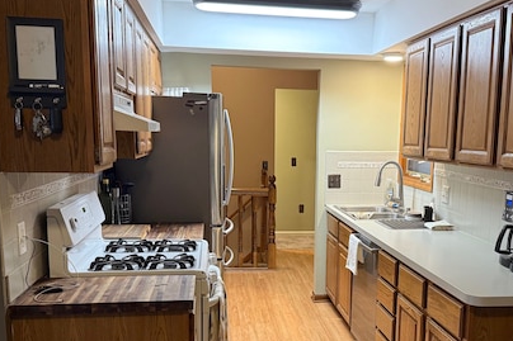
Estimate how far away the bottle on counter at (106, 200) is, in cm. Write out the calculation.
Edge pixels: (103, 177), (109, 224)
Real size: about 31.8 cm
Apparent size = sqrt((109 - 103)^2 + (224 - 177)^2) = 47 px
Focal length: about 560 px
Distance from the camera = focal length * real size / apparent size = 560 * 31.8 / 47 = 378.9 cm
